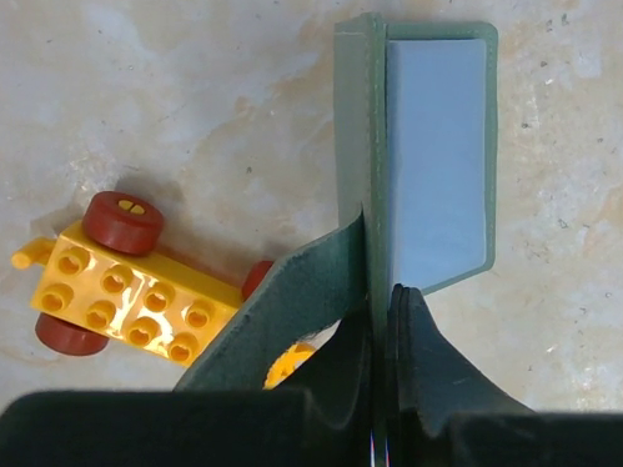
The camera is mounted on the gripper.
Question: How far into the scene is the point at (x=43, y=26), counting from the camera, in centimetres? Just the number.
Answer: 21.0

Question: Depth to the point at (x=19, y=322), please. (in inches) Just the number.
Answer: 9.6

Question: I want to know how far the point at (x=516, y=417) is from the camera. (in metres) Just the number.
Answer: 0.033

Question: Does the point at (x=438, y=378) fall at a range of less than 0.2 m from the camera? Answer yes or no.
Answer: yes

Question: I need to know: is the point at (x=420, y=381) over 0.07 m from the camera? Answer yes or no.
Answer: yes

